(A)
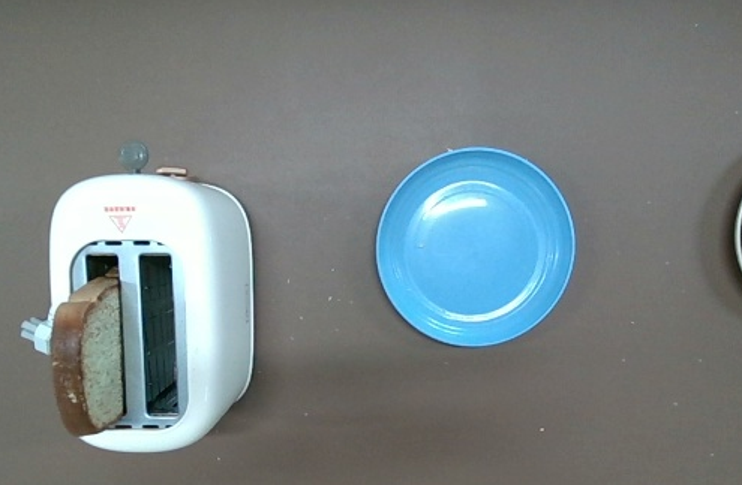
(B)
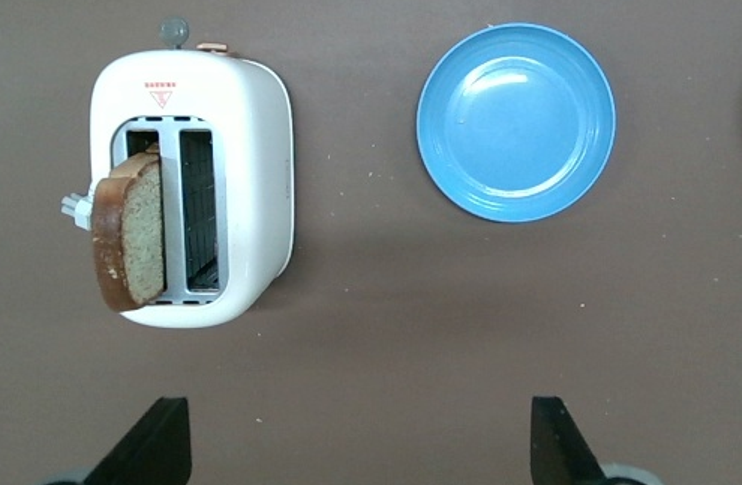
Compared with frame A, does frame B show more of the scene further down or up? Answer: Down.
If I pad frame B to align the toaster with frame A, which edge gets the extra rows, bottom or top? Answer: Top.
